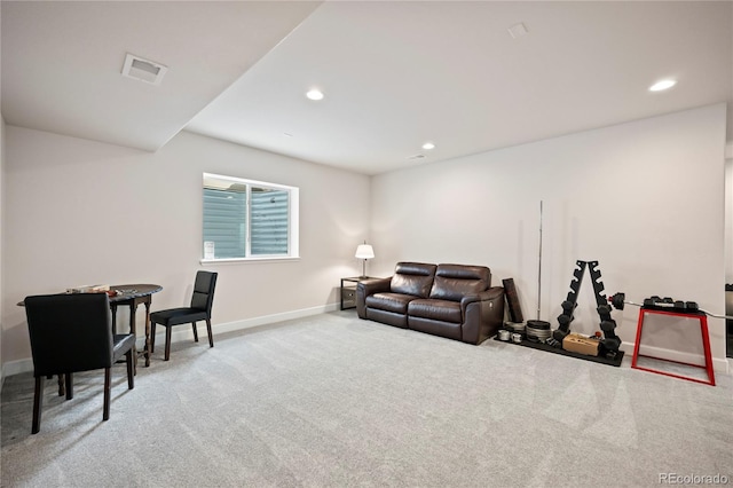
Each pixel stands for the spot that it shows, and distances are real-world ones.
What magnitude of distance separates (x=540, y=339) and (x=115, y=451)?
4.10 m

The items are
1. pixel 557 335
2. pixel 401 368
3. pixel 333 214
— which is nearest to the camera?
pixel 401 368

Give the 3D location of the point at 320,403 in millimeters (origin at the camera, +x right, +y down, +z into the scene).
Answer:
(-354, 1221, 2420)

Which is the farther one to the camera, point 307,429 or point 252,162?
point 252,162

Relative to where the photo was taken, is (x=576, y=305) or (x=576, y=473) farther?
(x=576, y=305)

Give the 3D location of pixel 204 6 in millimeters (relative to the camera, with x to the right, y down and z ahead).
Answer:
(-770, -1130, 1506)

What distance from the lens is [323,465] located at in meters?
1.75

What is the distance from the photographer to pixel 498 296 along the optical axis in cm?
427

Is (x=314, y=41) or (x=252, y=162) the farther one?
(x=252, y=162)

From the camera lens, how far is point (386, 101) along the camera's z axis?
309 centimetres

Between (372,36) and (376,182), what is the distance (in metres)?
4.33

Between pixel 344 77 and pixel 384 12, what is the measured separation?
811mm

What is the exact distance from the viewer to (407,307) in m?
4.53

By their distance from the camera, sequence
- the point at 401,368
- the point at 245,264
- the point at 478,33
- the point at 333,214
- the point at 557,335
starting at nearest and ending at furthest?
the point at 478,33 → the point at 401,368 → the point at 557,335 → the point at 245,264 → the point at 333,214

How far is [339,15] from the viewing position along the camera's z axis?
6.25 ft

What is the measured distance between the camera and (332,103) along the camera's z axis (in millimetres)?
3127

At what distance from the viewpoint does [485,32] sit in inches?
81.4

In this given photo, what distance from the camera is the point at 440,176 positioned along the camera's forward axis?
5.38m

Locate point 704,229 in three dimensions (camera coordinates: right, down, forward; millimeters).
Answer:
(3406, -144, 3188)

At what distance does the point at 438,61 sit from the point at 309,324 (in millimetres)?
3737

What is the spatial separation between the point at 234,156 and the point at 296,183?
1.06m

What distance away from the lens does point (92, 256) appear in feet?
11.1

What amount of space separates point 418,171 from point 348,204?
1439 millimetres
